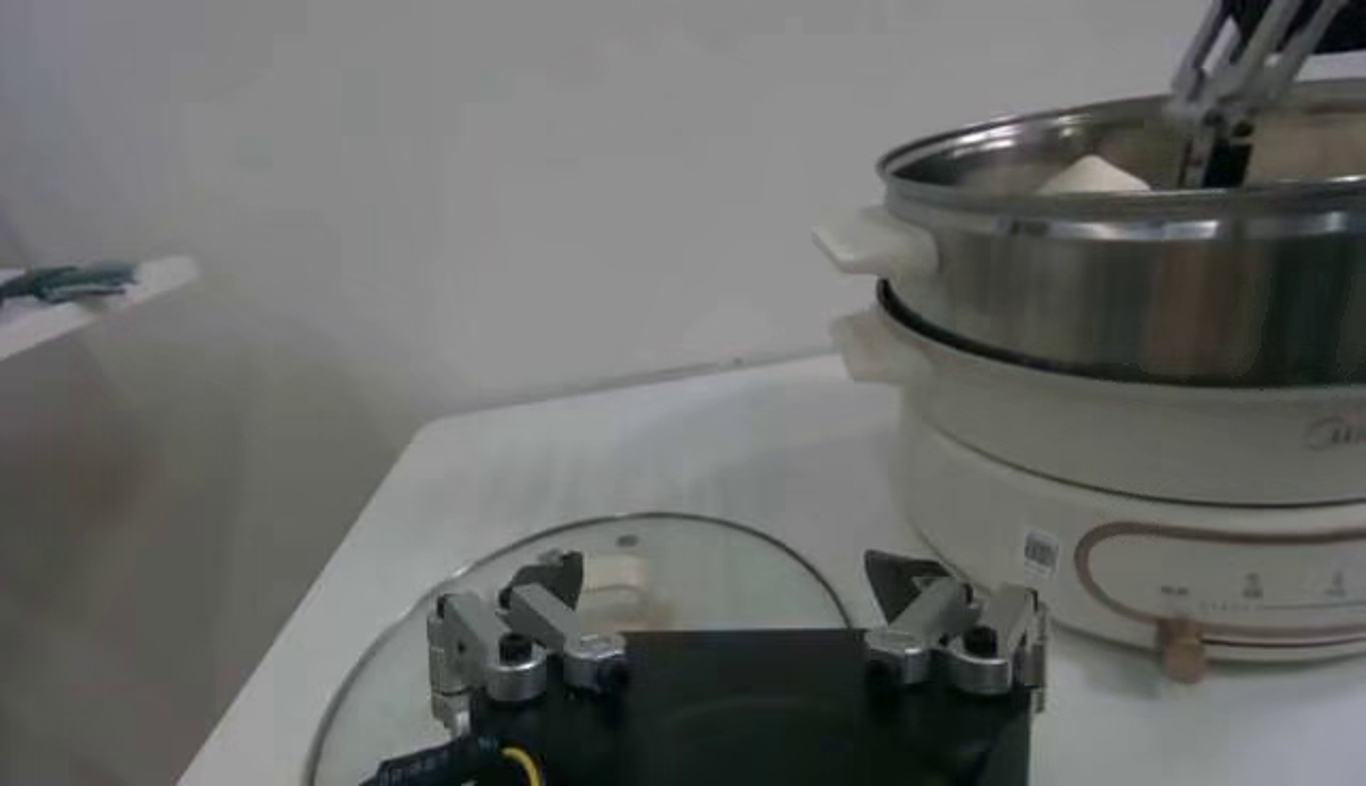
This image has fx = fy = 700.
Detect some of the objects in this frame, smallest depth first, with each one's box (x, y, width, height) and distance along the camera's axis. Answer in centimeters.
stainless steel steamer pot: [815, 79, 551, 308]; 23.6 cm
white electric cooker: [815, 2, 551, 679]; 26.5 cm
glass pot lid: [305, 513, 544, 273]; 34.7 cm

